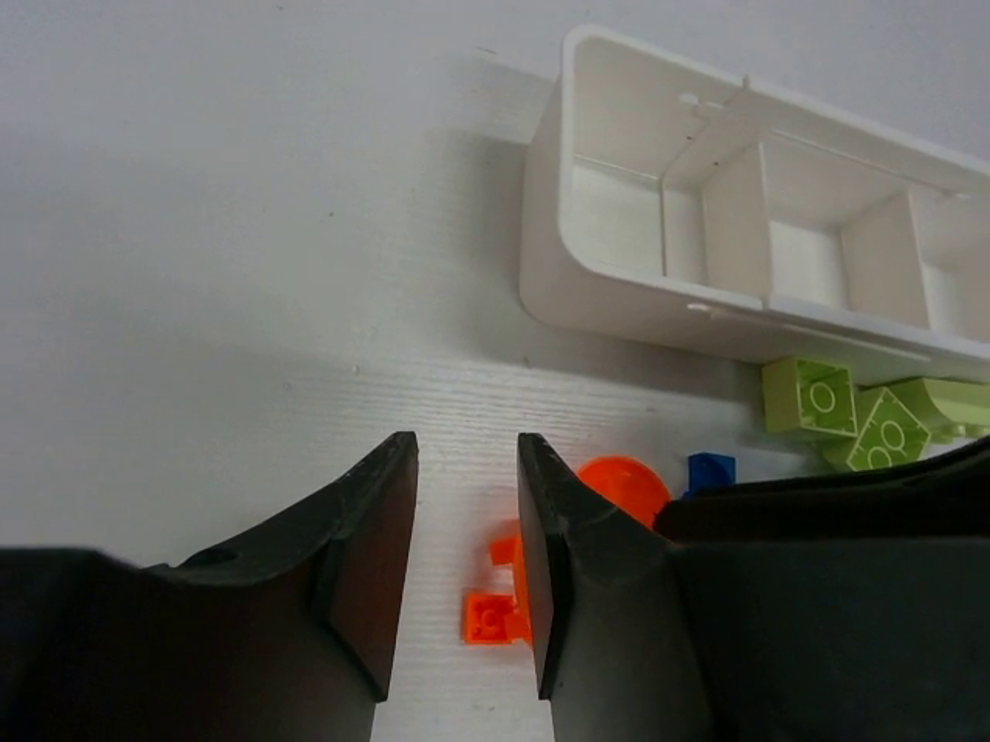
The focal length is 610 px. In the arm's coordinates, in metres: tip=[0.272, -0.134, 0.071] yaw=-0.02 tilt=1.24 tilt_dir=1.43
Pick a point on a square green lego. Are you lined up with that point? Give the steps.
Square green lego: pixel (809, 405)
Where the gripper would land if it went straight down: (419, 486)
Gap right in the image ≈ 0.159 m
Gap up in the image ≈ 0.037 m
Image right, in the arm's axes = (cos(yaw), sin(yaw)) = (cos(-0.02), sin(-0.02)) = (1.000, -0.020)
Image up, in the arm's axes = (-sin(yaw), cos(yaw)) = (0.020, 1.000)
Move = gap right × image right + gap up × image up = 0.159 × (1.000, -0.020) + 0.037 × (0.020, 1.000) = (0.160, 0.034) m
Goal = tip + move = (0.272, -0.134) + (0.160, 0.034) = (0.432, -0.100) m
Distance to move = √(0.160² + 0.034²) = 0.164 m
Lined up (within 0.02 m)? 0.164 ≥ 0.02, so no
